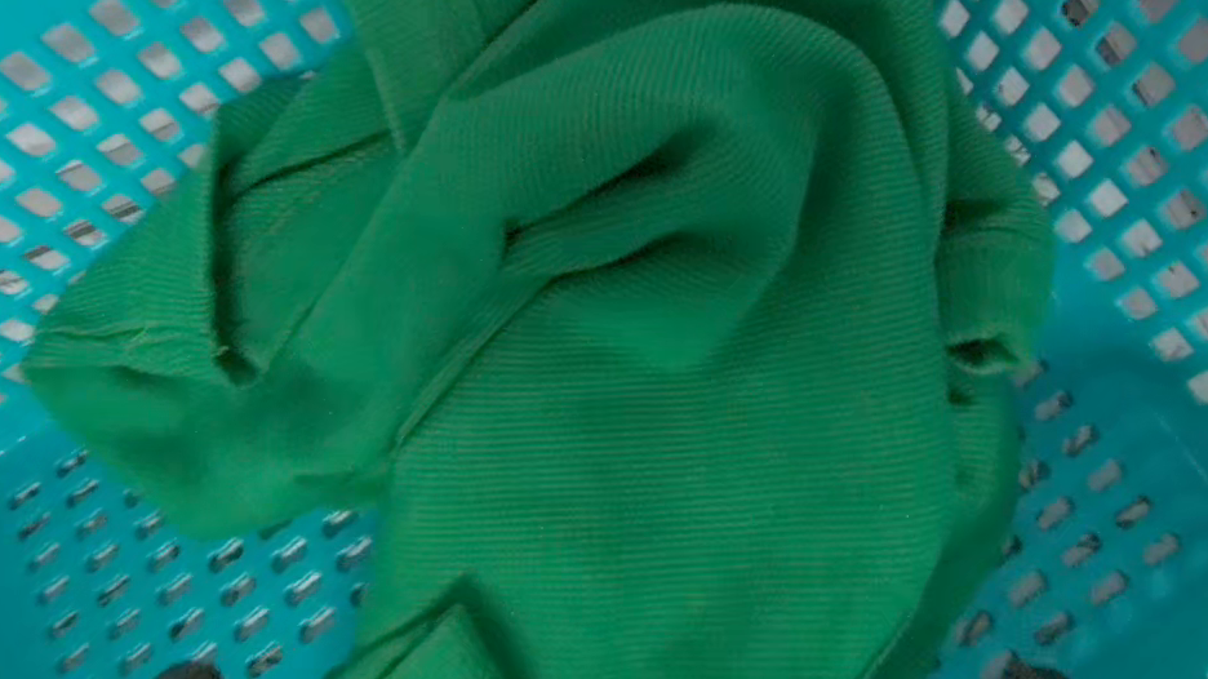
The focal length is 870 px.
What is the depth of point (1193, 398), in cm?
19.0
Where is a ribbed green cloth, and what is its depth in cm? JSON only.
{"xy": [593, 285], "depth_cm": 17.2}
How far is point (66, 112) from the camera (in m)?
0.19
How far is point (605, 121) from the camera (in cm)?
15.8
